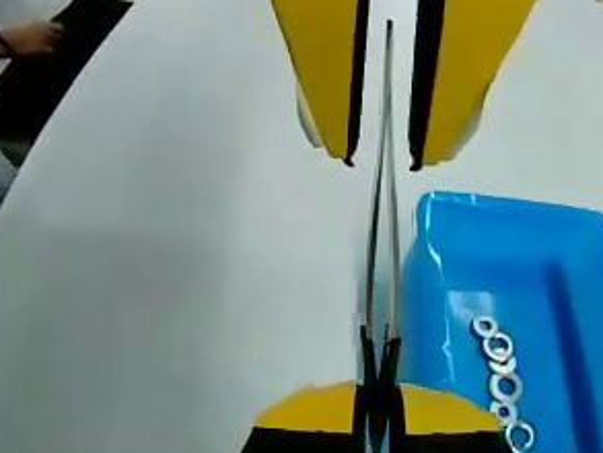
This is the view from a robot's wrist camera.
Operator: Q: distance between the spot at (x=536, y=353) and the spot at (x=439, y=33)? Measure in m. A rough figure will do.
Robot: 0.20m.
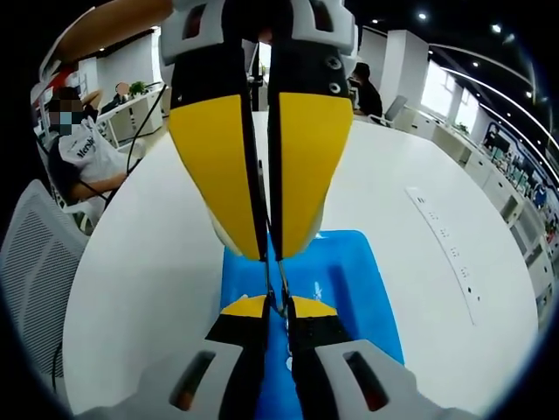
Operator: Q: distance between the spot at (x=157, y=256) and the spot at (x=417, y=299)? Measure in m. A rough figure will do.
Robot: 0.31m.
